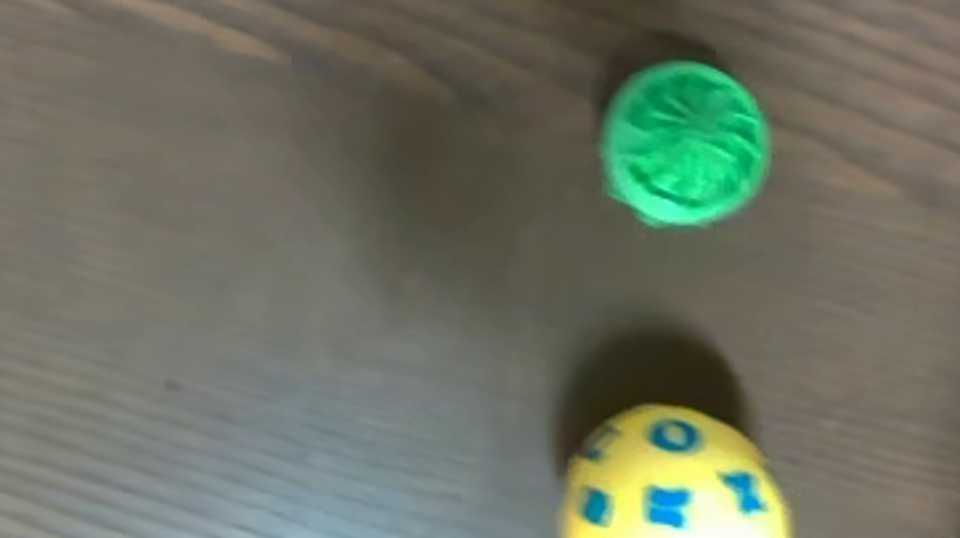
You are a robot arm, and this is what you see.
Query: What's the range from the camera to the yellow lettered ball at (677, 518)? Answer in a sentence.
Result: The distance between the lens and the yellow lettered ball at (677, 518) is 22.7cm.
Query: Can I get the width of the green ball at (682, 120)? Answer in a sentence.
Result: To grasp the green ball at (682, 120), the gripper must open about 5.3cm.
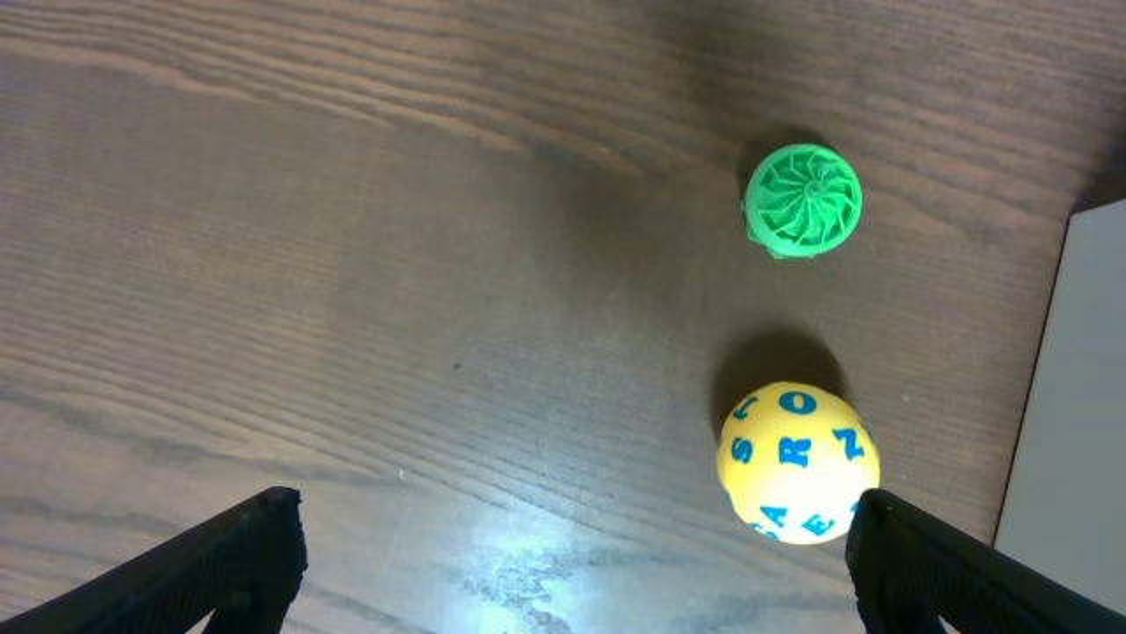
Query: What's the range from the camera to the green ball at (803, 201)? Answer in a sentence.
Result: The distance between the lens and the green ball at (803, 201) is 25.6cm.
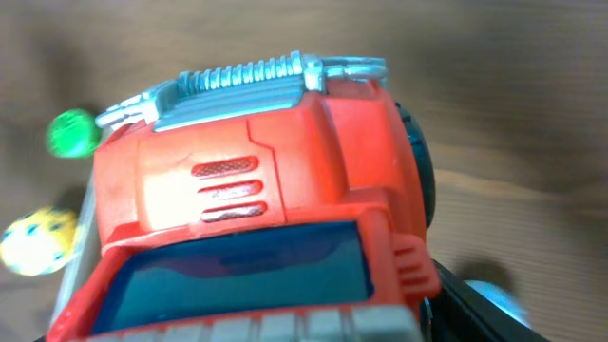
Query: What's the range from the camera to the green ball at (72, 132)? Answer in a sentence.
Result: The distance between the lens and the green ball at (72, 132) is 34.1cm.
